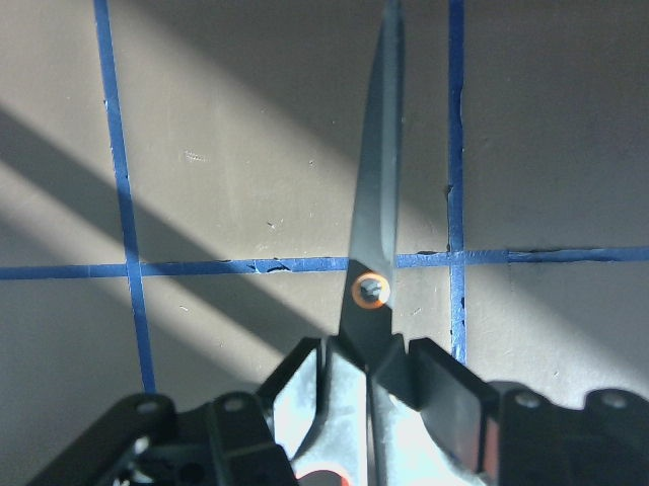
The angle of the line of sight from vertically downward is 11°.
